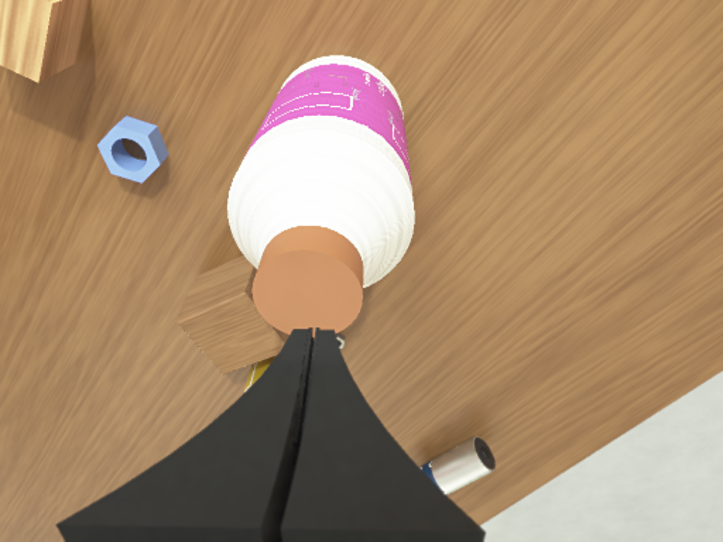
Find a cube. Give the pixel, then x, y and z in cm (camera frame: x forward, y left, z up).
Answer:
(229, 318), at (27.3, 6.7, -2.4)

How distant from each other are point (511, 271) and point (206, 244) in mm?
173

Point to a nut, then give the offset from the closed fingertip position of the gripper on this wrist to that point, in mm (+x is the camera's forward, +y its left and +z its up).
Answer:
(123, 158), offset (149, 108, 74)

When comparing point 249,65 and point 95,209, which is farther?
point 95,209

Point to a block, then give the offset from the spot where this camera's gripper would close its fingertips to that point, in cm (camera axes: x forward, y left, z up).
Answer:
(40, 35), offset (9.2, 11.5, 11.0)

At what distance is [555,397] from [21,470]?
1.351 feet

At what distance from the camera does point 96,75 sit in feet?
0.816

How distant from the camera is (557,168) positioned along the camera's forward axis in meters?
0.269

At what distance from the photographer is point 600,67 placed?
0.241m

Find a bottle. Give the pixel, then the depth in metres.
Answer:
(324, 195), 0.154 metres

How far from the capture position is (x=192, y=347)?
345mm

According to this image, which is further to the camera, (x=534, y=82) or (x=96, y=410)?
(x=96, y=410)

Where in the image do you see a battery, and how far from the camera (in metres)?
(461, 465), 0.373 metres

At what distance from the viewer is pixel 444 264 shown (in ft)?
0.996

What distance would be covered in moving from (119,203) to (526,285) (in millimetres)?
230

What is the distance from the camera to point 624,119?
0.833 feet

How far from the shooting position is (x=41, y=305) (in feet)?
1.077

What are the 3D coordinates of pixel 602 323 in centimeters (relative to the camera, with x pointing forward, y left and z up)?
(32.5, -14.6, -3.2)

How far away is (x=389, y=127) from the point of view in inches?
7.55

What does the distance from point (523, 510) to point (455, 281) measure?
4.905ft

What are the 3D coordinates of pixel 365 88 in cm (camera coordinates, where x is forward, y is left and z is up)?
(20.9, -0.1, 7.1)

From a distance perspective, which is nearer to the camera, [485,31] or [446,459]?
[485,31]
